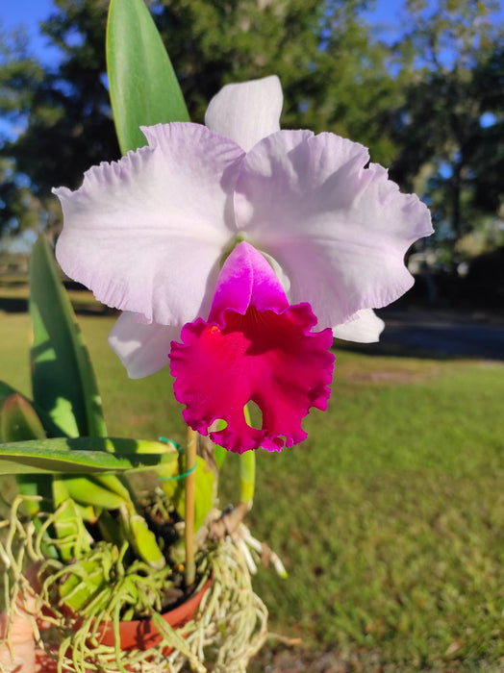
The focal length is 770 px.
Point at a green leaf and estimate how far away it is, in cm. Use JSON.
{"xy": [61, 353], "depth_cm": 40.2}
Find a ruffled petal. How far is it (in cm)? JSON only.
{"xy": [252, 361], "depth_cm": 32.0}
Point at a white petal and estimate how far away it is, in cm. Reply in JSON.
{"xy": [154, 223], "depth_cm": 31.5}
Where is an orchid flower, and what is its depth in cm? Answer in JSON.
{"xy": [241, 259], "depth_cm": 32.1}
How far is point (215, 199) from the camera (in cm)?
31.8
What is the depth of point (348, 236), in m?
0.315
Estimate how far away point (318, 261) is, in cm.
32.5
